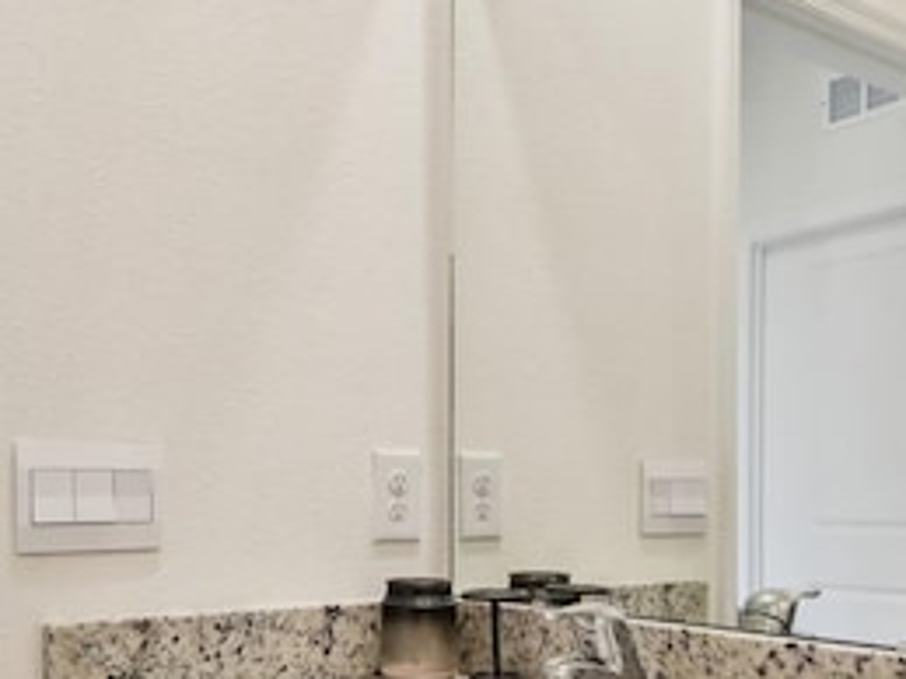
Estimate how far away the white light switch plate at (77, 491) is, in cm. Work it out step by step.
Endpoints: (15, 497), (157, 497)
Real size ≈ 14.7 cm
Size in pixels = 157 − 15 = 142 px
Focal length ≈ 980 px
Depth = focal length × real size / size in pixels = 980 × 14.7 / 142 = 101.5 cm
